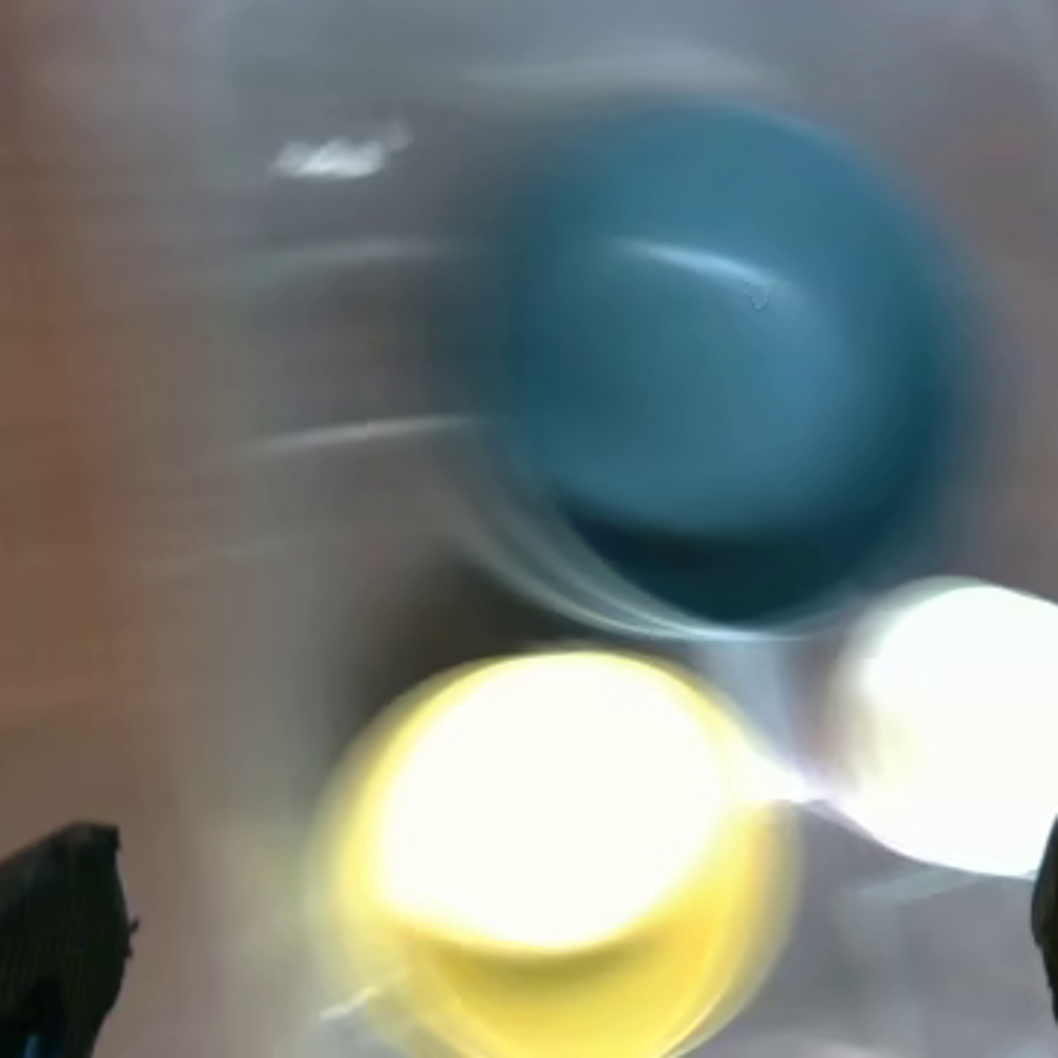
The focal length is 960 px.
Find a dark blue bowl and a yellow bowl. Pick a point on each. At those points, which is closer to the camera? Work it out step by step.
Dark blue bowl: at (727, 357), depth ≈ 35.5 cm
Yellow bowl: at (630, 997), depth ≈ 29.1 cm
Comparison: 29.1 < 35.5
Answer: yellow bowl
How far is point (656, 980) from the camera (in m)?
0.291
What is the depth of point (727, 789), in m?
0.289
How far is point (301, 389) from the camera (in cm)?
35.9
